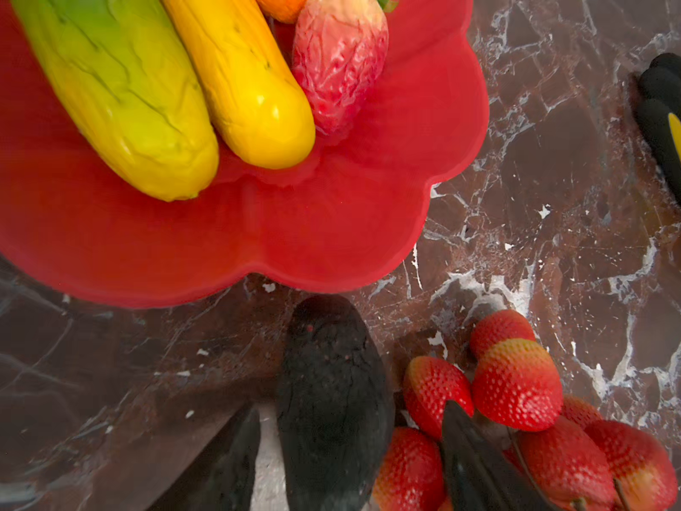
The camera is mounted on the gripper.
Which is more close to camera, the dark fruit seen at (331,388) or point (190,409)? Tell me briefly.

That's the dark fruit seen at (331,388).

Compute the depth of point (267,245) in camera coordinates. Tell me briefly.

I'd estimate 12.0 cm.

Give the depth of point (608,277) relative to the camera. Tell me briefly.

About 23.7 cm.

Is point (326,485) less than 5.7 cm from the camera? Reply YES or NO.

NO

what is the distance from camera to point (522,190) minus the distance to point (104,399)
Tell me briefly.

It's 9.3 cm deeper.

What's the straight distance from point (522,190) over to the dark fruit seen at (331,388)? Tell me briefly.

They're about 20.8 cm apart.

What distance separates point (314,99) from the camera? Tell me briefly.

Estimated at 14.9 cm.

